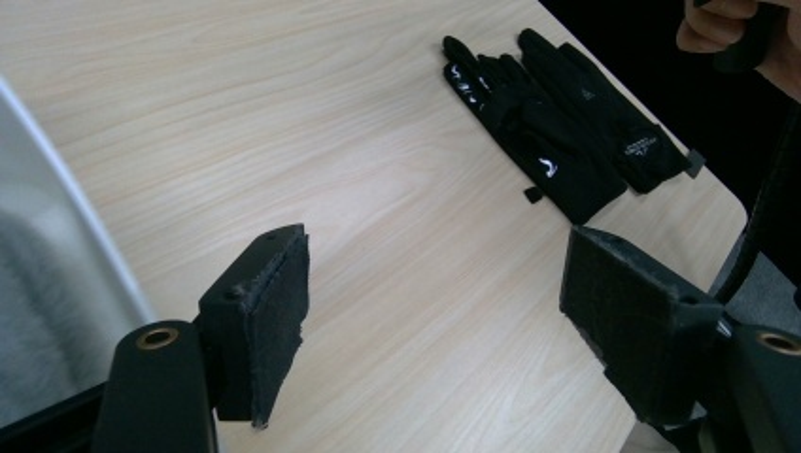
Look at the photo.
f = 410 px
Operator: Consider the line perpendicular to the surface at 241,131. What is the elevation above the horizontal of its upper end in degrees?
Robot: 90
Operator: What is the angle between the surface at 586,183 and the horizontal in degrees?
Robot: 6
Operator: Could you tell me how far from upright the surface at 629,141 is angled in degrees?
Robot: 77
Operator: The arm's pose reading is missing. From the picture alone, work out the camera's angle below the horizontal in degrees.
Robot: 57
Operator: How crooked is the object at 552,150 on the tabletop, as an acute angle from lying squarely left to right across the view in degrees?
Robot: 52
